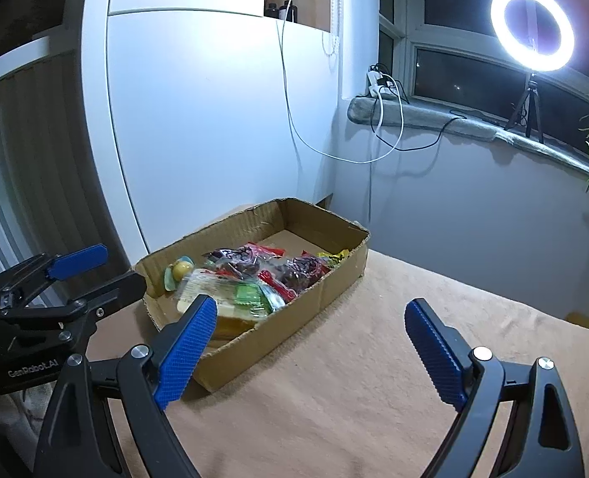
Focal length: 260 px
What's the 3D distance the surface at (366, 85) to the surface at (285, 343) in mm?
868 mm
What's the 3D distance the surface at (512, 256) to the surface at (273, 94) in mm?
762 mm
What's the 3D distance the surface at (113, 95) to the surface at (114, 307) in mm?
299 mm
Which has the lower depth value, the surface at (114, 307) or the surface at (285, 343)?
the surface at (114, 307)
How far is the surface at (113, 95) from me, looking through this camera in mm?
241 mm
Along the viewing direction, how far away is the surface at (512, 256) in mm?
538 mm
